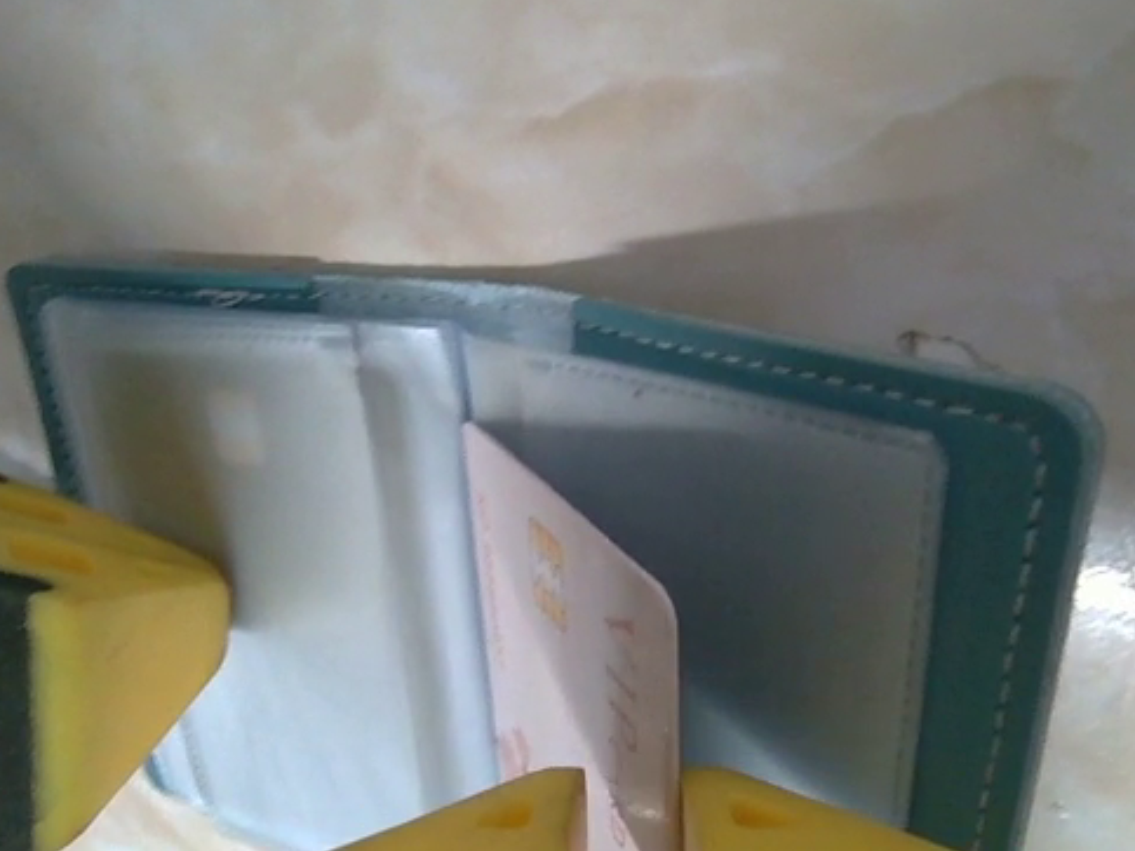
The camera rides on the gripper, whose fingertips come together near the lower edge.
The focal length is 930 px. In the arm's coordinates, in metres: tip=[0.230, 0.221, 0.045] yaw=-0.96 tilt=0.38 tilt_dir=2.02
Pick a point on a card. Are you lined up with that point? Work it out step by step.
Card: at (583, 640)
Where the gripper would land: (644, 790)
Gap right in the picture ≈ -0.011 m
Gap up in the picture ≈ 0.011 m
Picture right, in the arm's axes = (cos(yaw), sin(yaw)) = (cos(-0.96), sin(-0.96)) = (0.574, -0.819)
Picture up, in the arm's axes = (-sin(yaw), cos(yaw)) = (0.819, 0.574)
Move = gap right × picture right + gap up × picture up = -0.011 × (0.574, -0.819) + 0.011 × (0.819, 0.574) = (0.003, 0.015) m
New position = tip + move = (0.230, 0.221) + (0.003, 0.015) = (0.233, 0.236) m
Distance to move = √(0.003² + 0.015²) = 0.015 m
Lined up (within 0.02 m)? 0.015 < 0.02, so yes
